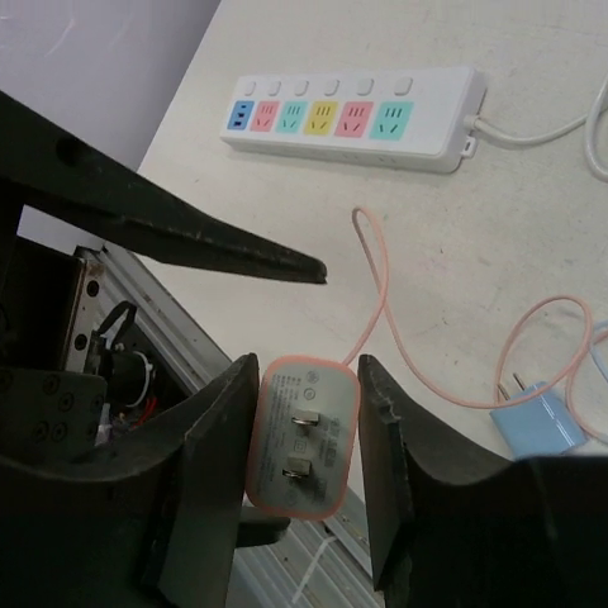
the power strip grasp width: 3.2 inches
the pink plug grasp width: 1.0 inches
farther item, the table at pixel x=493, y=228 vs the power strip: The power strip
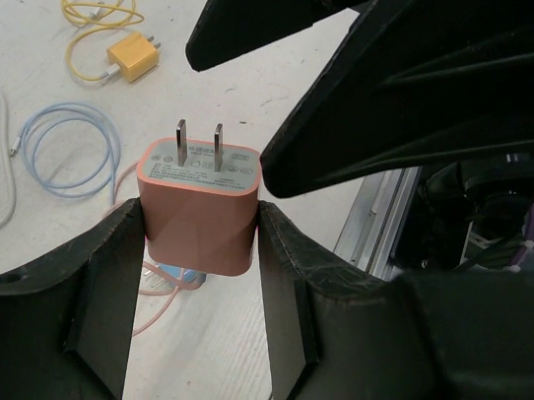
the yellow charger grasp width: 1.8 inches
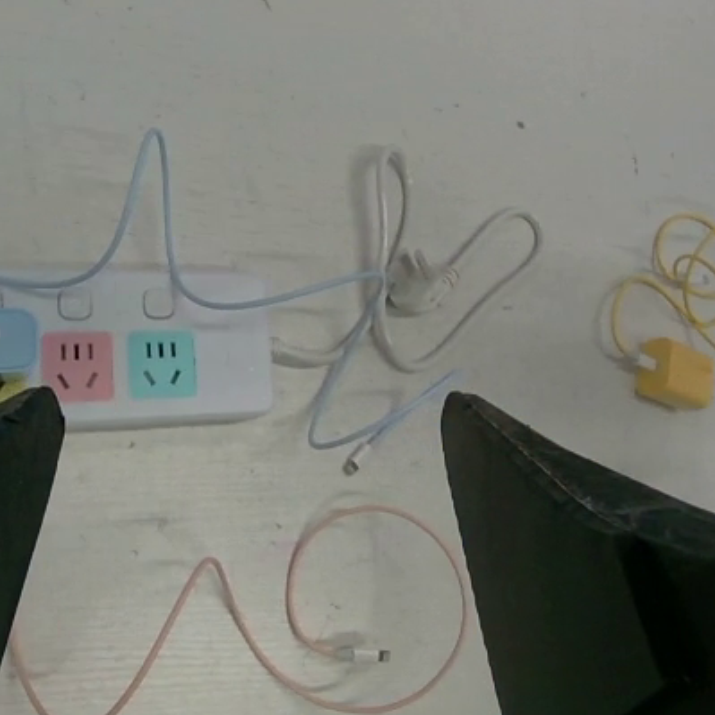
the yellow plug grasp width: 2.0 inches
